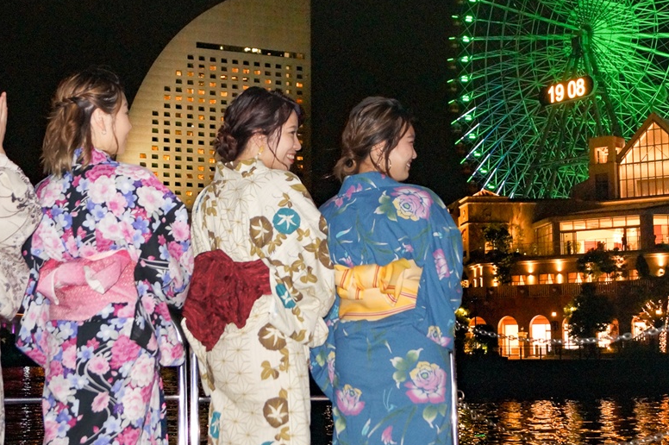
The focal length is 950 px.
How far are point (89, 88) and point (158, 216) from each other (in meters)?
0.46

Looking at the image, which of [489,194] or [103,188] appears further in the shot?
[489,194]

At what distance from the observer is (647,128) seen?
160ft

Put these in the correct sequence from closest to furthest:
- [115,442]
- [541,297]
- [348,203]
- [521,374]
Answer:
[115,442]
[348,203]
[521,374]
[541,297]

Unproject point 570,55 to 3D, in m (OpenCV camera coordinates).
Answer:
(9.68, -6.85, 38.91)

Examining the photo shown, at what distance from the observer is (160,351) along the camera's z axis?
9.07ft

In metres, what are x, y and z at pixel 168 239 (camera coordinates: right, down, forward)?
(-0.49, 0.05, 2.80)

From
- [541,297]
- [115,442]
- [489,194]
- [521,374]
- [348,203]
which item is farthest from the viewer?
[489,194]

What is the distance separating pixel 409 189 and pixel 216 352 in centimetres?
83

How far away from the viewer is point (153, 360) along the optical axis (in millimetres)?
2713

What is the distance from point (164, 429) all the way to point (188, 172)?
41545mm

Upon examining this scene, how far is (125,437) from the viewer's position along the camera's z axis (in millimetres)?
2650

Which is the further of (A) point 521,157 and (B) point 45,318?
(A) point 521,157

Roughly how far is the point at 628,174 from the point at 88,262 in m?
48.5

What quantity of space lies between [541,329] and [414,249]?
139 feet

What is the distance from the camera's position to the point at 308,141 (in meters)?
41.8

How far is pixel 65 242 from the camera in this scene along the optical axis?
9.01 feet

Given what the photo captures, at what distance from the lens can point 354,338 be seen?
3119mm

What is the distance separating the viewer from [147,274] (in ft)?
9.07

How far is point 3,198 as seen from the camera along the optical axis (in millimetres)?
2474

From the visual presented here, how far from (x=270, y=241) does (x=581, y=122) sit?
43.5 meters

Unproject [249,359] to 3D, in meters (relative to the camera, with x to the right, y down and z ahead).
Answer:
(-0.25, 0.41, 2.84)

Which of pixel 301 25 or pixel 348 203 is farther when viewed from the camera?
pixel 301 25
